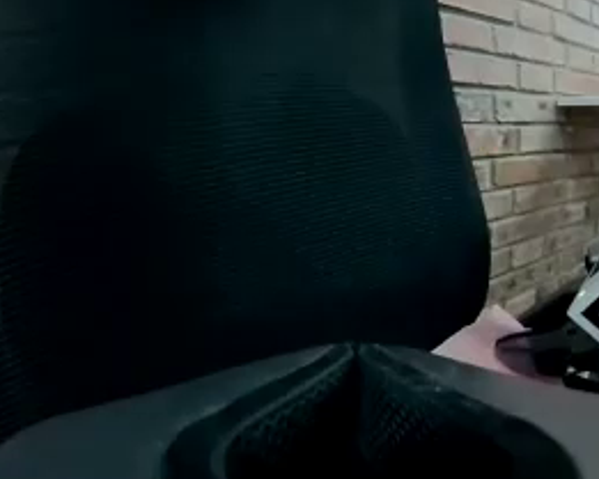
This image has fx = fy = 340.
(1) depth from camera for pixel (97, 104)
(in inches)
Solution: The distance between the lens and pixel (97, 104) is 8.5 inches.
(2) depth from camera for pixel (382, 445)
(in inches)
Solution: The distance between the lens and pixel (382, 445) is 3.7 inches.
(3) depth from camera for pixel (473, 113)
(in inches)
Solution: The distance between the lens and pixel (473, 113) is 19.7 inches.
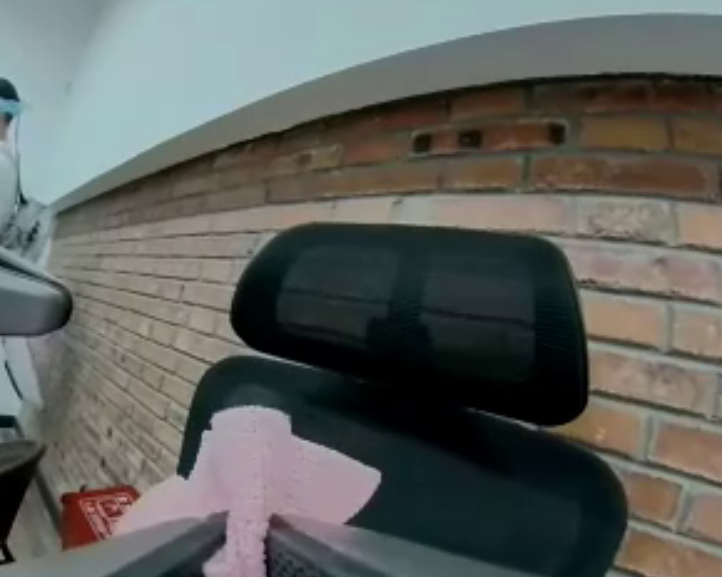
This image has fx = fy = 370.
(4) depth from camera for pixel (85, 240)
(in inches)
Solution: The distance between the lens and pixel (85, 240) is 56.7 inches.
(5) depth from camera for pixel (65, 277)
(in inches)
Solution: The distance between the lens and pixel (65, 277) is 59.2 inches.
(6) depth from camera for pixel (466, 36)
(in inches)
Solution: The distance between the lens and pixel (466, 36) is 17.7 inches.
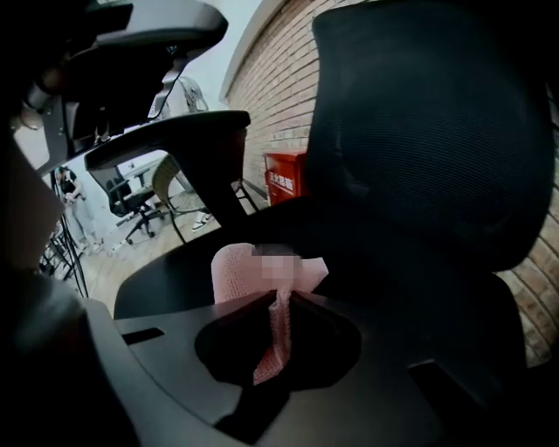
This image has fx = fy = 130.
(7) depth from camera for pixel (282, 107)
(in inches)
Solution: The distance between the lens and pixel (282, 107) is 25.9 inches.
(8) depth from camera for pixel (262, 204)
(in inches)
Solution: The distance between the lens and pixel (262, 204) is 59.0 inches.
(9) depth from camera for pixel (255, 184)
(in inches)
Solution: The distance between the lens and pixel (255, 184) is 69.9 inches.
